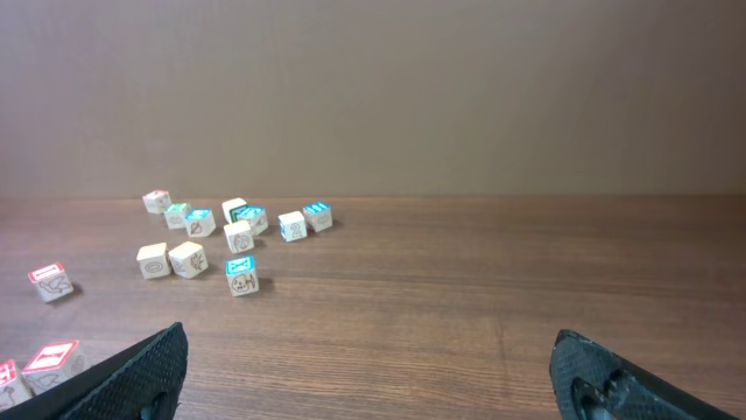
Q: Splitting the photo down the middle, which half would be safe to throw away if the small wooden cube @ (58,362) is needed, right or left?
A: Right.
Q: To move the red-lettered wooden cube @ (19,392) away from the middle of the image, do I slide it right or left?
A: Left.
